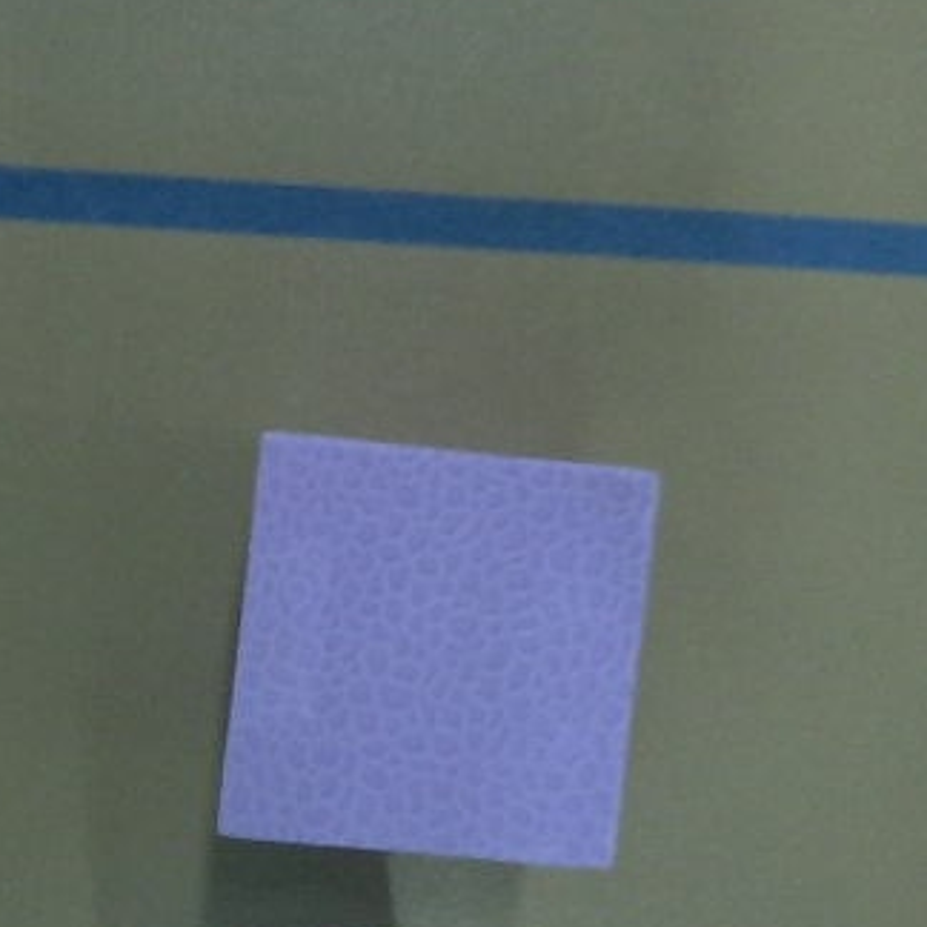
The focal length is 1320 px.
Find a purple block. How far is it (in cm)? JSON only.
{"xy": [444, 602], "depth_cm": 19.8}
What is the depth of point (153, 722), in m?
0.258
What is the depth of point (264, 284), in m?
0.255
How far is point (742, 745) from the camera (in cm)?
26.2
